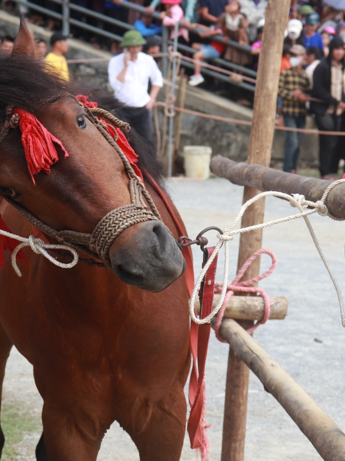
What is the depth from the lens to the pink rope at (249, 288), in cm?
335.7
